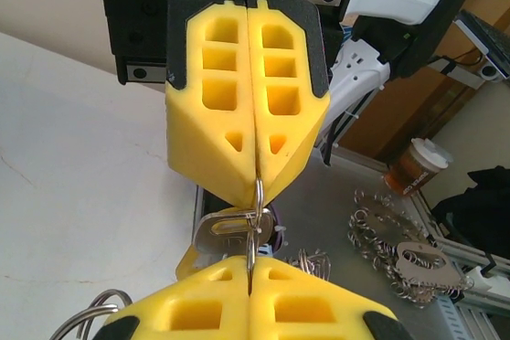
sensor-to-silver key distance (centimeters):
11.1
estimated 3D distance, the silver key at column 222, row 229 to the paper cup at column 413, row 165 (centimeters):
81.4
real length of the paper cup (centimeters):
14.2
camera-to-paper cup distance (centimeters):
82.3
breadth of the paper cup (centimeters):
8.2
